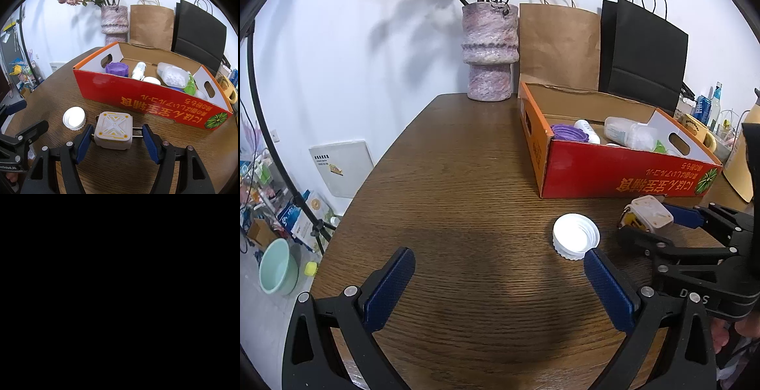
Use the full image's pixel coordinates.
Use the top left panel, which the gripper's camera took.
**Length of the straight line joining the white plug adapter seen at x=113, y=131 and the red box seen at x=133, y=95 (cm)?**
About 5.9 cm, straight-line.

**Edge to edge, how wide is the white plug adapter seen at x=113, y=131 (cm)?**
4.1 cm or so.

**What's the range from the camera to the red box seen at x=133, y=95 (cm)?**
Around 12.8 cm.

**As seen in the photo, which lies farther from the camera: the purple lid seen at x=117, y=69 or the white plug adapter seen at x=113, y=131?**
The purple lid is further.

